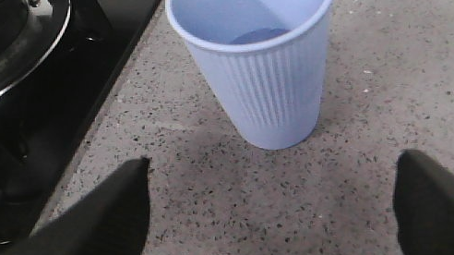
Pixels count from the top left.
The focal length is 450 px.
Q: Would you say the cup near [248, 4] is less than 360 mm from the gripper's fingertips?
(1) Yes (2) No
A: 1
